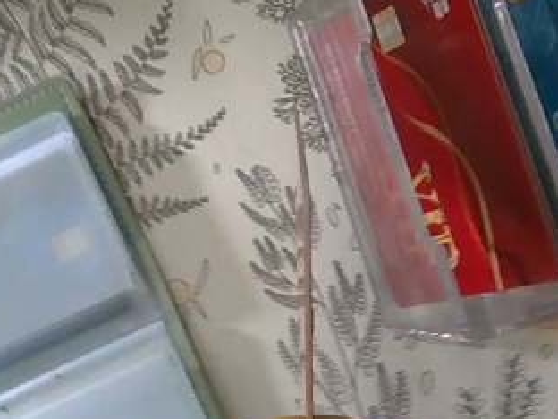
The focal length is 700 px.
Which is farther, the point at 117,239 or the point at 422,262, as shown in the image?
the point at 117,239

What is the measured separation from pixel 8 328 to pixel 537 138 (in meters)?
0.164

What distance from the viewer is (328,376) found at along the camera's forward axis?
0.216 metres

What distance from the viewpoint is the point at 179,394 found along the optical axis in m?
0.214

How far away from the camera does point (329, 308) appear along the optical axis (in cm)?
21.6

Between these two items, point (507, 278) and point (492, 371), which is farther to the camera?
point (492, 371)

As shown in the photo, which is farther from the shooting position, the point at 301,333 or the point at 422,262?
the point at 301,333

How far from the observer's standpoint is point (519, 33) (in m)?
0.166

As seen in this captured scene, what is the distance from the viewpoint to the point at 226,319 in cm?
22.0

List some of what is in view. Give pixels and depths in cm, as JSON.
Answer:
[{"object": "red card", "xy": [465, 144], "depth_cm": 17.4}]

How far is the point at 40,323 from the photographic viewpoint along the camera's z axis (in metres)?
0.217

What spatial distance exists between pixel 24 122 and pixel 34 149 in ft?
0.050

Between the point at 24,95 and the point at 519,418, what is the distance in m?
0.185

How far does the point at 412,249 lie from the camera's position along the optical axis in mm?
192

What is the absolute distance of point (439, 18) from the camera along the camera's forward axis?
0.172 meters

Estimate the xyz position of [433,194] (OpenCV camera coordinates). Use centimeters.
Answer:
(4.1, -0.4, 18.3)

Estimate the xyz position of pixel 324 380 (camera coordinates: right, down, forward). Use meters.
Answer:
(0.014, 0.052, 0.216)

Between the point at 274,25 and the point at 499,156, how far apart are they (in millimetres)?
87
